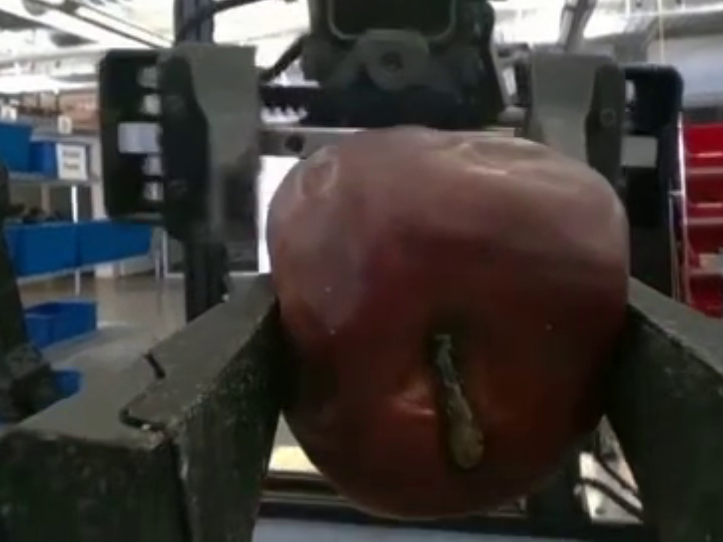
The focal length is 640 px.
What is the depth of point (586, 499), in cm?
63.2
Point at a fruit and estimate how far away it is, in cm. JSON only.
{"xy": [445, 315], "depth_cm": 8.7}
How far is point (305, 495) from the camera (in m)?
0.693
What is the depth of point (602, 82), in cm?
17.8
